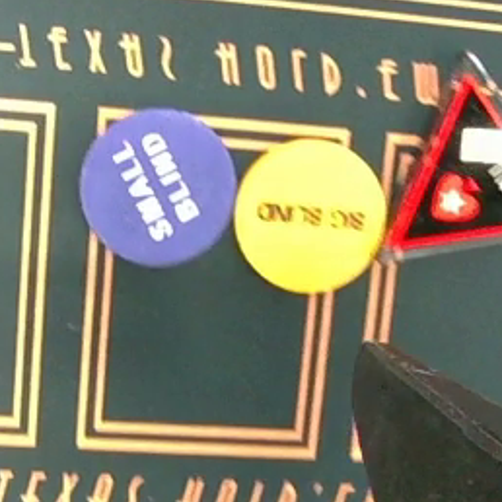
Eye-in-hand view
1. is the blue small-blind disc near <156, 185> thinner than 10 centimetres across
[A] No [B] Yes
[B]
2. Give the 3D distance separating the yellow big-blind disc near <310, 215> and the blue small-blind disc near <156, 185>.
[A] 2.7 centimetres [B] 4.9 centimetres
[B]
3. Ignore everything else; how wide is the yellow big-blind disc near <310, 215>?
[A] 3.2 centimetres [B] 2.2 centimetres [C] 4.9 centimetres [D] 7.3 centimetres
[C]
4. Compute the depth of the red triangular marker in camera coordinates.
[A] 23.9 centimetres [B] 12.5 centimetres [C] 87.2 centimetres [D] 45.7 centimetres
[A]
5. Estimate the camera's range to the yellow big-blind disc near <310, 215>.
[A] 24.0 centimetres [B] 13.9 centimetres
[A]
